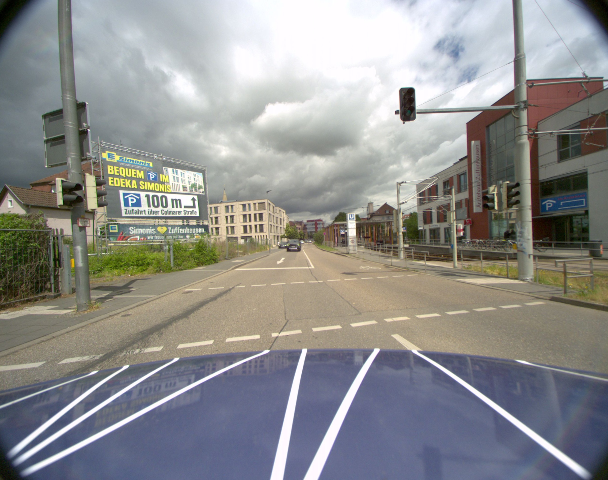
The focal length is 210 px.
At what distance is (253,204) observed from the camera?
65.5m

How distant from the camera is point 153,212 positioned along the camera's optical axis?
1393cm

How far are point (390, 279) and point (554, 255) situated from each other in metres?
15.2

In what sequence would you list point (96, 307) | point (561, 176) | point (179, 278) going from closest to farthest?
point (96, 307) → point (179, 278) → point (561, 176)

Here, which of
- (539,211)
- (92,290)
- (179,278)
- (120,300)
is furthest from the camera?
(539,211)

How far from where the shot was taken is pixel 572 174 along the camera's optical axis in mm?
18367

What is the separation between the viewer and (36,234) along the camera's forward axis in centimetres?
590

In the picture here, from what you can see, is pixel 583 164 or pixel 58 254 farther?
pixel 583 164

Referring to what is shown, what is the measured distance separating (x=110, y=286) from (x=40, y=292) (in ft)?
7.29

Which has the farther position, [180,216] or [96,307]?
[180,216]

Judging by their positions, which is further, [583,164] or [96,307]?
[583,164]

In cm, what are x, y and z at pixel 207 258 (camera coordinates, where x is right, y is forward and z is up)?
(-635, 1395, -104)

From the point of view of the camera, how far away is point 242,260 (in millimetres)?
17484

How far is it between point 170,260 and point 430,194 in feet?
142

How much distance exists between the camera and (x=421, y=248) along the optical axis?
30570 millimetres

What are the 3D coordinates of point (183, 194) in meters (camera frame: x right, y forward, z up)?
(-8.78, 15.35, 3.45)

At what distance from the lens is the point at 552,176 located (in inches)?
781

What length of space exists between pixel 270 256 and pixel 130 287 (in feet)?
47.7

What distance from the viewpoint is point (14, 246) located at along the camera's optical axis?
552 cm

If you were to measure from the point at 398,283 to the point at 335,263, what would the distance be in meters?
7.30

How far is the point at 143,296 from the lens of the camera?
673 cm

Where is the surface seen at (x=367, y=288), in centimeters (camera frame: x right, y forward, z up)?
(214, 733, -157)

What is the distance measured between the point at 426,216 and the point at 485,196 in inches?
1533
